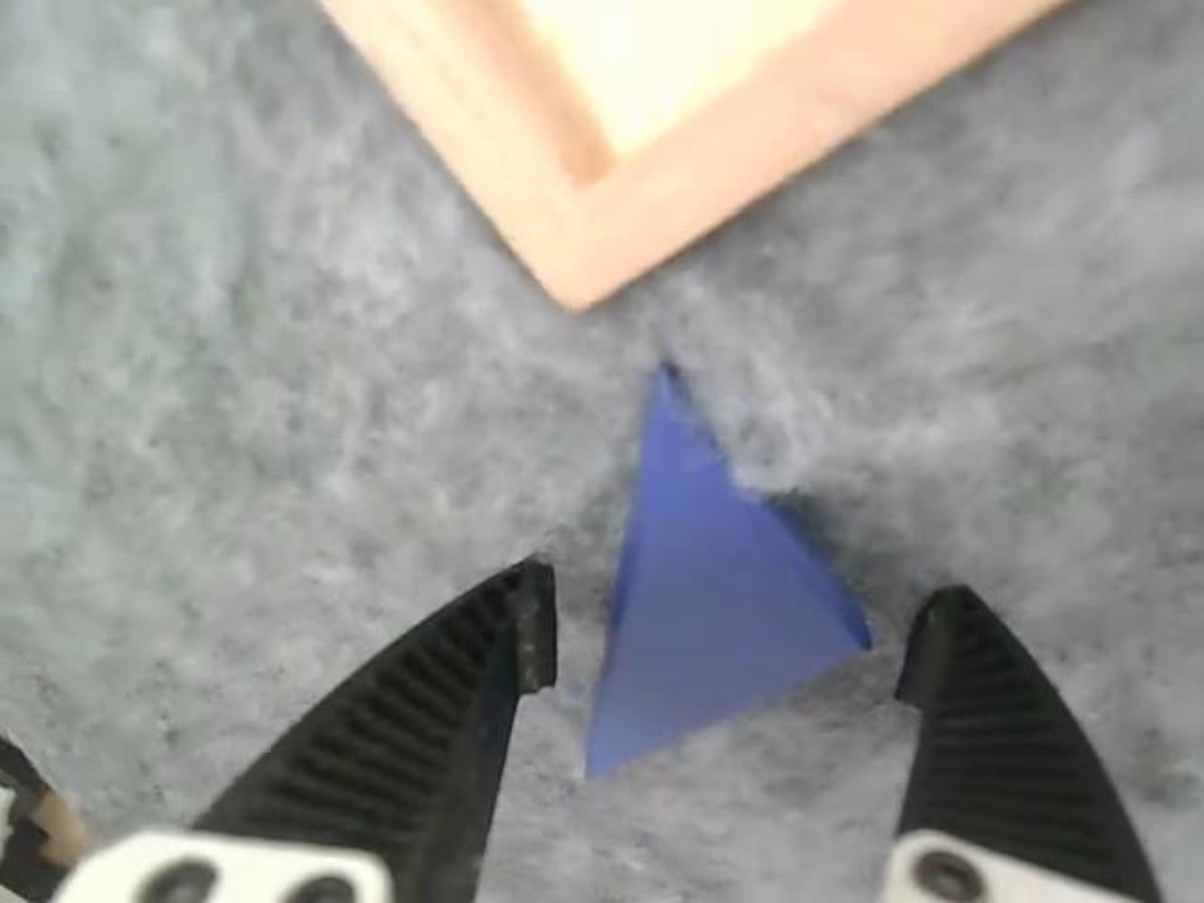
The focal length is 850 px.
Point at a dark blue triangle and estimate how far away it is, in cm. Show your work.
Pixel: (728, 612)
Endpoints: (617, 570), (860, 613)
Apparent size = √((860 − 617)² + (613 − 570)²) = 247 px
Actual size ≈ 3.2 cm
Distance from the camera = focal length × actual size / apparent size = 850 × 3.2 / 247 = 11.0 cm
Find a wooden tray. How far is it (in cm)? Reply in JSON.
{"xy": [608, 126], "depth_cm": 8.7}
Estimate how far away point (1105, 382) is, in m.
0.095
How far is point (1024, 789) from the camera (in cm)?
8.3
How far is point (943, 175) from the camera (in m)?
0.087
